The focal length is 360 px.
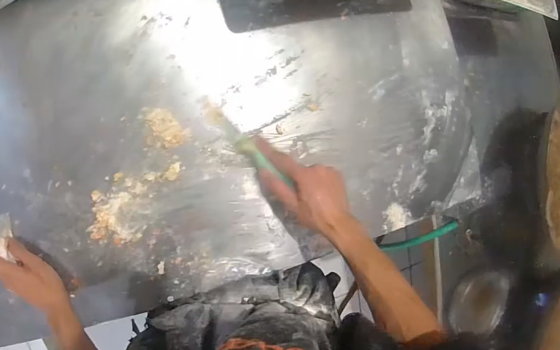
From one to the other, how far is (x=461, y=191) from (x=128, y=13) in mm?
668

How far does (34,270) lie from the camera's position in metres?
0.409

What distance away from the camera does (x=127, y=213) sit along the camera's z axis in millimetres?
478

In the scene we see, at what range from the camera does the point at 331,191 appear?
484 millimetres

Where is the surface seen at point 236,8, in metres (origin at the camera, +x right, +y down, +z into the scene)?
(-0.059, -0.254, 0.505)

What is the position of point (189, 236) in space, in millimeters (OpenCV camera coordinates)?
(-133, 90, 512)

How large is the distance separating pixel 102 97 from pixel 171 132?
11.7 cm

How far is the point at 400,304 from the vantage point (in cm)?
39.7

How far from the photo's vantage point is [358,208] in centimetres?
58.6

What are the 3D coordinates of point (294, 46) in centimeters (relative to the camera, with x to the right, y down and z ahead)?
(2.7, -20.0, 54.0)

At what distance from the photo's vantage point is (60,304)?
1.322ft

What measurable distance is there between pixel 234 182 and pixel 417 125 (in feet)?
1.143

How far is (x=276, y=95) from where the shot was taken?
532 millimetres

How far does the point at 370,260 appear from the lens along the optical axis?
0.425m

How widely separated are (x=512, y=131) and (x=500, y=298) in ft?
1.673

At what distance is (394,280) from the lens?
411 mm
